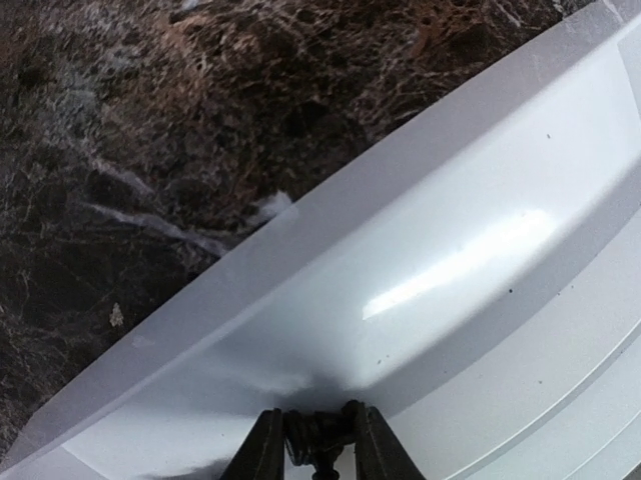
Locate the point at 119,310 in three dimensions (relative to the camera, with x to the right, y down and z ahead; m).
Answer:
(-0.053, 0.019, 0.083)

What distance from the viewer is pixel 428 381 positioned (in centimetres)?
9.7

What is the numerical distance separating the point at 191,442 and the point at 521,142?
0.14 m

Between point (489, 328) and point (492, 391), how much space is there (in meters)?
0.03

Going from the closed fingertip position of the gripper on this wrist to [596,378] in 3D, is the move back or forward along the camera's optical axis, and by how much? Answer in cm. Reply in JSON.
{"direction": "forward", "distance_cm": 2.0}

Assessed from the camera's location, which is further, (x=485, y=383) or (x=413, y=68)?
(x=485, y=383)

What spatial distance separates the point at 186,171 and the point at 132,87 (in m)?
0.02

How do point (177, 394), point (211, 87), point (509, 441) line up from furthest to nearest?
point (509, 441) > point (177, 394) > point (211, 87)

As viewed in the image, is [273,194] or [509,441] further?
[509,441]

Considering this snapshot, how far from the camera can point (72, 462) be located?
0.317 ft

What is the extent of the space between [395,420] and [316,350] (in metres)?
0.04

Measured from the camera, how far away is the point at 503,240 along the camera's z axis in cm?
8.6

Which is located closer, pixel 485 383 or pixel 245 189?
pixel 245 189

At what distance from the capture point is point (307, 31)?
6.6 cm

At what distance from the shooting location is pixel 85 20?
0.190 ft

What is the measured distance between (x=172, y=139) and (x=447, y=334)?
8.9cm

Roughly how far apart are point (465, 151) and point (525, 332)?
0.217 ft

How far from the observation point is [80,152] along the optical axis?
0.07 meters

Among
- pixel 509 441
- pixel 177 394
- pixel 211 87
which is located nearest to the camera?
pixel 211 87

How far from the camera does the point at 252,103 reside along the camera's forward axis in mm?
71

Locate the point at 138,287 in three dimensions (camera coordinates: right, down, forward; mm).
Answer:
(-45, 12, 82)

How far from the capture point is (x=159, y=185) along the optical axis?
7.4cm

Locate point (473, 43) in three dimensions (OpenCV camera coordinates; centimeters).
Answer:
(4.0, -5.0, 7.0)

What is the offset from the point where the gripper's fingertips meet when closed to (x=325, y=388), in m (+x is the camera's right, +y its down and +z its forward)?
(0.001, -0.011, 0.001)

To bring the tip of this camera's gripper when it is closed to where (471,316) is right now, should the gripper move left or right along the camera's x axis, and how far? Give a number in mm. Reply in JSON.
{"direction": "right", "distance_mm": 44}

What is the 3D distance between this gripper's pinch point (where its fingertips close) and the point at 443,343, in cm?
4.3

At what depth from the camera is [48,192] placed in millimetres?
71
